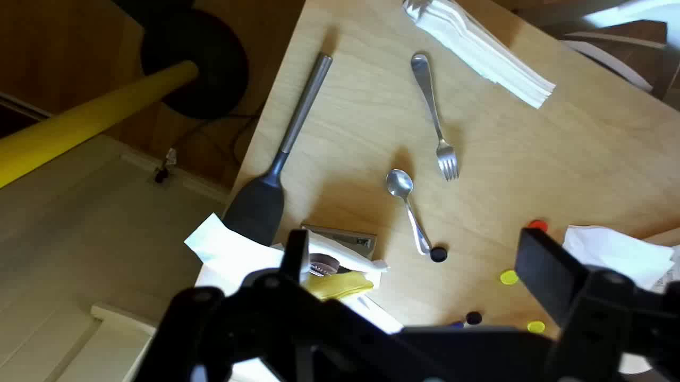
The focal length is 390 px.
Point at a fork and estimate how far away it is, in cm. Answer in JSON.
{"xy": [447, 159], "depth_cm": 60.6}
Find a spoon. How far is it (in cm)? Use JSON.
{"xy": [397, 181], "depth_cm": 63.2}
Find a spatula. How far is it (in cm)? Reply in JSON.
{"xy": [253, 214], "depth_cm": 65.2}
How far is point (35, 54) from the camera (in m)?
1.331
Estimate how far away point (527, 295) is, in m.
0.749
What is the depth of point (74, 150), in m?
1.278
